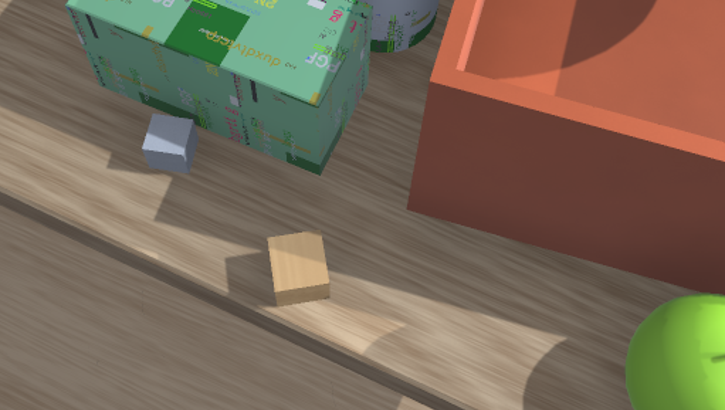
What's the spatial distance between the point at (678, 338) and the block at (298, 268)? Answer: 0.167m
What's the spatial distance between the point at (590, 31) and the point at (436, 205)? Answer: 0.147m
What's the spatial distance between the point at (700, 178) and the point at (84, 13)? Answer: 0.276m
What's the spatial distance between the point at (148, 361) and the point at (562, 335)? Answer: 0.899m
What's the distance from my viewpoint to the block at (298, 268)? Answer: 0.409m
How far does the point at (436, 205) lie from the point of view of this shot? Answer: 0.431m
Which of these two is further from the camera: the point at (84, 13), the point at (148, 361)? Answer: the point at (148, 361)
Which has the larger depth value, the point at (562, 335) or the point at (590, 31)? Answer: the point at (590, 31)
